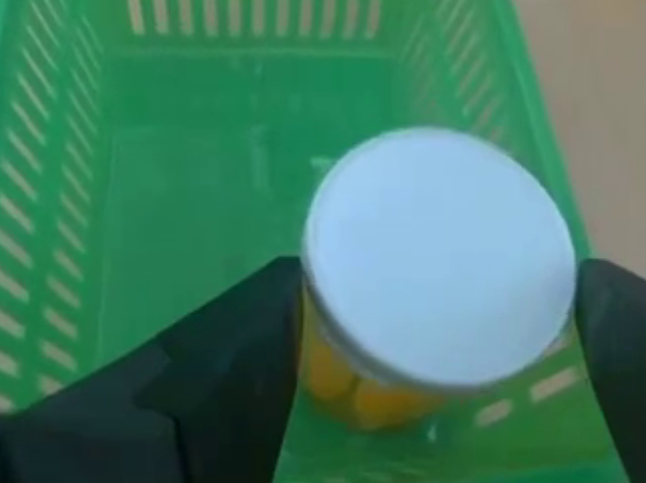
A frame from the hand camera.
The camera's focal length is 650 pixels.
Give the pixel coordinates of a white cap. (438, 253)
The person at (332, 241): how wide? No person in view, so I can't say.
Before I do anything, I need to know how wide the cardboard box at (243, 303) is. I can't see the cardboard box here.
